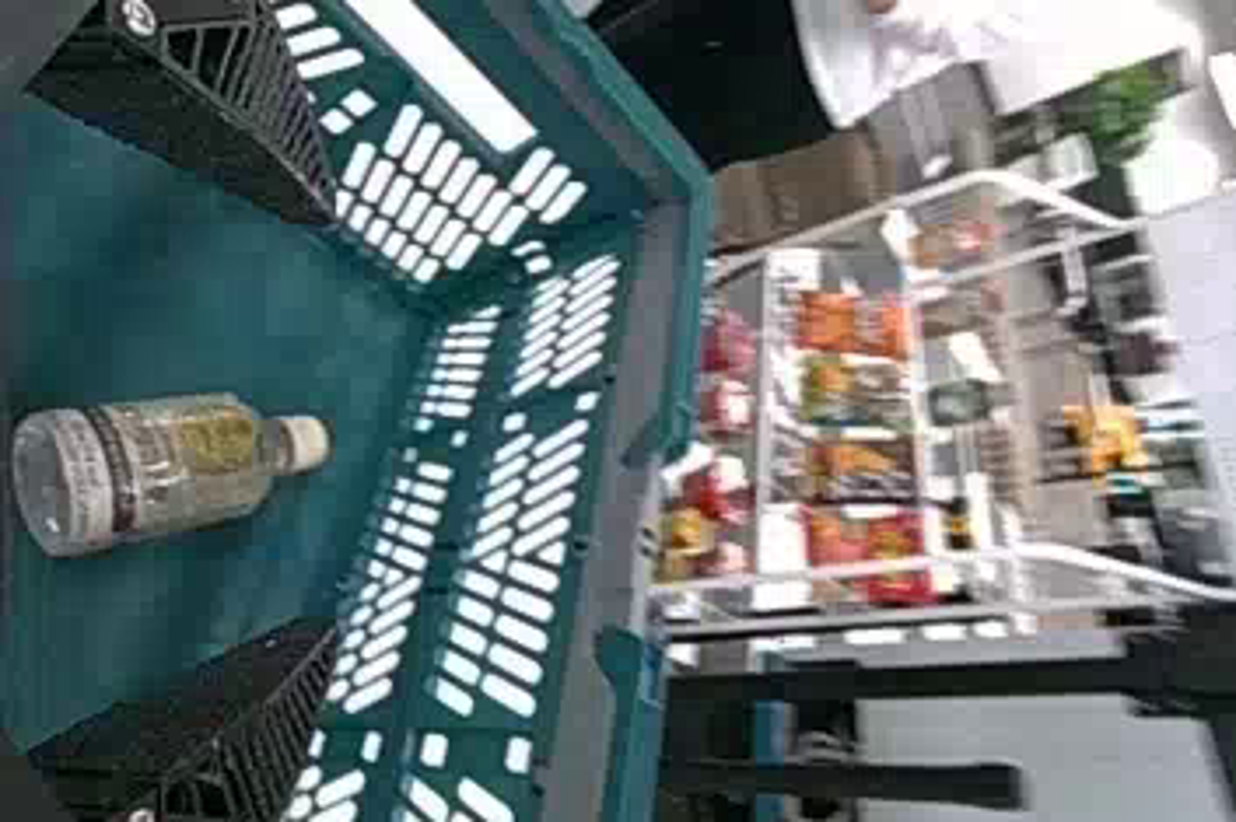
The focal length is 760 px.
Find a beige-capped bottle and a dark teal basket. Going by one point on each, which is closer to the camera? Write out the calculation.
Beige-capped bottle: at (176, 470), depth ~ 33.9 cm
Dark teal basket: at (681, 295), depth ~ 38.5 cm
Comparison: 33.9 < 38.5
Closer: beige-capped bottle
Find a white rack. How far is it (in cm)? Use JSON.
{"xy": [1097, 564], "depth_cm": 100.8}
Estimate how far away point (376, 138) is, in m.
0.424
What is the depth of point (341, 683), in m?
0.399
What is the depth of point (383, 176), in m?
0.445
